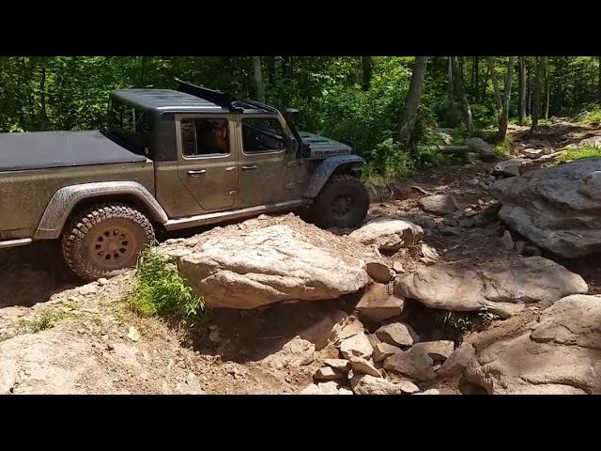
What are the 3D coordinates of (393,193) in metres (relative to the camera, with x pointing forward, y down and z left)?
(9.36, -0.59, -1.70)

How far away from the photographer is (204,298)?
4.89m

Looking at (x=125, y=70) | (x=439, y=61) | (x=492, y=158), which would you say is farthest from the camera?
(x=439, y=61)

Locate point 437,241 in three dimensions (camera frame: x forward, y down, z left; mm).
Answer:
(6637, 212, -1763)

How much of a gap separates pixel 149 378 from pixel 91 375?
0.46m

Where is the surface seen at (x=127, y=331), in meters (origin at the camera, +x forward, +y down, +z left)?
(4.54, 0.93, 1.53)

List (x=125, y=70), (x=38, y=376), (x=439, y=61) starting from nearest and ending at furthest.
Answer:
1. (x=38, y=376)
2. (x=125, y=70)
3. (x=439, y=61)

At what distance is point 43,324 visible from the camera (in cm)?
439

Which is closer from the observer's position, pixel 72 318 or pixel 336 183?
pixel 72 318

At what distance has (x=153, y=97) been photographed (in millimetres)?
5945

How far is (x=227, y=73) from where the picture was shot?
35.9ft

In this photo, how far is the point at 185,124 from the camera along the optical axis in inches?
216

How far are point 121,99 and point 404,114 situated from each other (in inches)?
270

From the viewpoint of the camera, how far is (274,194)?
6402 millimetres

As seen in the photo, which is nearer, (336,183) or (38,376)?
(38,376)

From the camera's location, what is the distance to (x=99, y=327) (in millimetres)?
4461

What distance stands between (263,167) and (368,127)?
5.43m

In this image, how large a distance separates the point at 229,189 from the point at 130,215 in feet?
4.03

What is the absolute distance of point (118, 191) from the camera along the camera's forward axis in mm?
5066

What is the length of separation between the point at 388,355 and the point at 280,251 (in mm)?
1438

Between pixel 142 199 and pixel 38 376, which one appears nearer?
pixel 38 376

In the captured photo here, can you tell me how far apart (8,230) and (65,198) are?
555 mm

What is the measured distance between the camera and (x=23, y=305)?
4891mm
